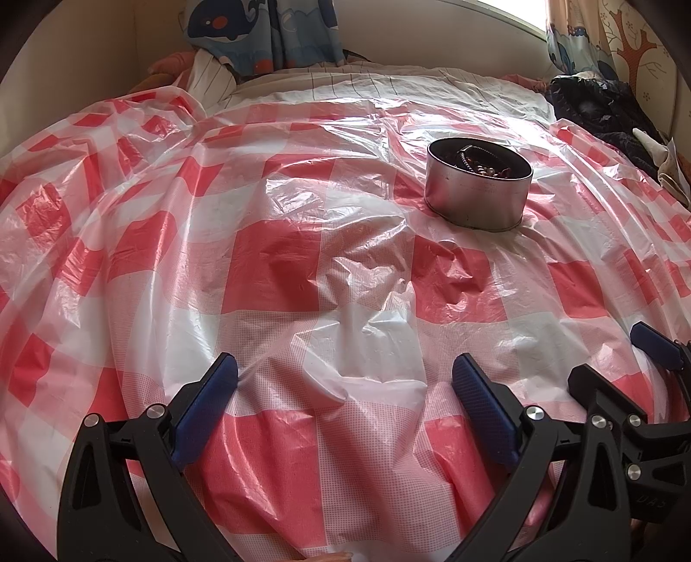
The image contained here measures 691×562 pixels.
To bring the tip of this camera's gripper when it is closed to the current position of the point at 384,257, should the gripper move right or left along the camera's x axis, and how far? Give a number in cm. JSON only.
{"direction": "right", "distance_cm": 2.3}

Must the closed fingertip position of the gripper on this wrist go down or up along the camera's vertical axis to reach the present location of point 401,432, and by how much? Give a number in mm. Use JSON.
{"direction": "down", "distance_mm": 19}

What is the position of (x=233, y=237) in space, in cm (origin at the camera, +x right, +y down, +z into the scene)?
(-6.8, -2.7, 15.4)

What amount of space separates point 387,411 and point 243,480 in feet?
0.190

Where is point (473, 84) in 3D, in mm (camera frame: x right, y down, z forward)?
(408, -613, 589)

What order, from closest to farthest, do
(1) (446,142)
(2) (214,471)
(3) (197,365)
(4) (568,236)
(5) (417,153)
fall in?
(2) (214,471)
(3) (197,365)
(4) (568,236)
(1) (446,142)
(5) (417,153)

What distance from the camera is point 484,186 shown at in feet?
0.549

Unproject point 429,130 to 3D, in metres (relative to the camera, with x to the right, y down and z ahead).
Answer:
(0.121, -0.212, 0.317)

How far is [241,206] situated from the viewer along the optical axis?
0.173 m

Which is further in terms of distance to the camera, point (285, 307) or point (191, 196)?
point (191, 196)

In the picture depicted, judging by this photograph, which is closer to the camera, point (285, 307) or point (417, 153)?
point (285, 307)

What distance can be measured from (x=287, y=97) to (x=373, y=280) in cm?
61.6

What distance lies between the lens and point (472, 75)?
2.180ft

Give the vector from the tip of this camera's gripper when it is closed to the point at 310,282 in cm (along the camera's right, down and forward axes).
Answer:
(-1.6, -3.4, 0.1)

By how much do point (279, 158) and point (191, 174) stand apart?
8.4cm

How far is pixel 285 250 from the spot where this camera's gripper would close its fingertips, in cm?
6.1

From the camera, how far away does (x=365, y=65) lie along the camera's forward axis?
73.5cm

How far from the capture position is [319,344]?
11.0 cm

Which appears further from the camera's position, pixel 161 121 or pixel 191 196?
pixel 161 121

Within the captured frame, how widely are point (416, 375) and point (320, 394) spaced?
0.040 meters

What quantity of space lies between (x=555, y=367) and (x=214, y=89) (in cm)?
82.5

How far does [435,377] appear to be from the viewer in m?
0.107

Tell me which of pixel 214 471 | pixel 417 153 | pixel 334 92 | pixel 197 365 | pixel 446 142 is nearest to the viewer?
pixel 214 471

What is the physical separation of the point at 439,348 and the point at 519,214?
148 millimetres

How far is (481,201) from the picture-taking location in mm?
177

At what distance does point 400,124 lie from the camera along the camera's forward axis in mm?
329

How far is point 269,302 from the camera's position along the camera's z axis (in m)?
0.127
